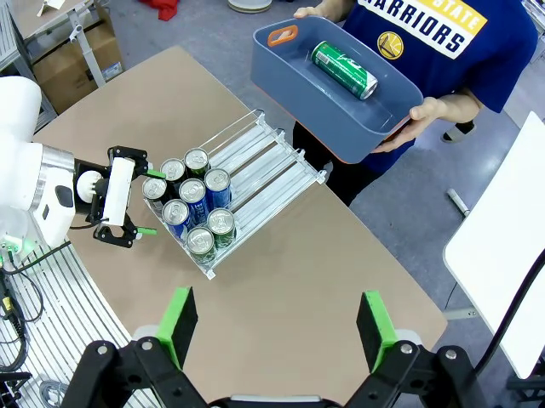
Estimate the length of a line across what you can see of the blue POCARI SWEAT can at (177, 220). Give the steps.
Actual span ≈ 4.7 cm
Edges: (165, 221), (190, 219)
Apparent span = sqrt((190 - 165)^2 + (221 - 219)^2) = 25 px
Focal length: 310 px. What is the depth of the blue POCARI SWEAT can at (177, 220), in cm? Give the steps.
Depth = focal length * actual span / apparent span = 310 * 4.7 / 25 = 58.3 cm
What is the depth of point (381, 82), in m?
0.518
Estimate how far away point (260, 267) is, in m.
0.681
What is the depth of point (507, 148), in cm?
220.7
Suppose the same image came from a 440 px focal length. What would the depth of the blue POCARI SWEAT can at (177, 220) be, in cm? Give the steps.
Depth = focal length * actual span / apparent span = 440 * 4.7 / 25 = 82.7 cm
